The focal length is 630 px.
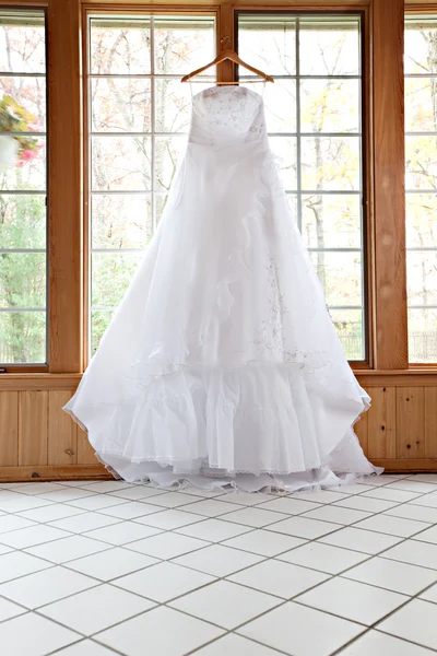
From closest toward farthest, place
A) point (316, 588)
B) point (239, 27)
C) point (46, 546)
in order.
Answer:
point (316, 588)
point (46, 546)
point (239, 27)

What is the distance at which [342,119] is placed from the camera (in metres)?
3.18

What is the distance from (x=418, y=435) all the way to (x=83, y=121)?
2229 millimetres

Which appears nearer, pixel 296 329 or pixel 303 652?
pixel 303 652

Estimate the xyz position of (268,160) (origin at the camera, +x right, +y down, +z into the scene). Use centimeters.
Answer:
(23, -76, 288)

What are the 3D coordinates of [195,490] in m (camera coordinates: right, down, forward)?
(-0.10, 0.68, 2.66)

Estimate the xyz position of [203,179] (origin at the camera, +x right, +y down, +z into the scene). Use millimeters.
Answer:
(-67, -671, 2859)

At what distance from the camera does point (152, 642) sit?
1.32 meters

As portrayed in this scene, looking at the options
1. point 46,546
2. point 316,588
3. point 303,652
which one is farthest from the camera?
point 46,546

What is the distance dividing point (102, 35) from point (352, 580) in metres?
2.75

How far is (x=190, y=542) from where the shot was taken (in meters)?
1.98

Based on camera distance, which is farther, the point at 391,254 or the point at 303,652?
the point at 391,254

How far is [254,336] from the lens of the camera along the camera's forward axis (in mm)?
2633

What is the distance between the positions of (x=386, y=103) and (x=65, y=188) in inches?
63.2

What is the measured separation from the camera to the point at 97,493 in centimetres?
267

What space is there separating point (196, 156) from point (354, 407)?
1.34m

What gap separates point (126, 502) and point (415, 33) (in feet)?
8.72

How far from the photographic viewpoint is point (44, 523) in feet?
7.27

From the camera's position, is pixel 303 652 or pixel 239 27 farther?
pixel 239 27

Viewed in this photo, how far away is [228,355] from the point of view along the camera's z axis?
2.64 metres

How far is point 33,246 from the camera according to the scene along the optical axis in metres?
3.07

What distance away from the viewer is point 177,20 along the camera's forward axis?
10.4ft

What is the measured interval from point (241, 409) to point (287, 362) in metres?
0.28
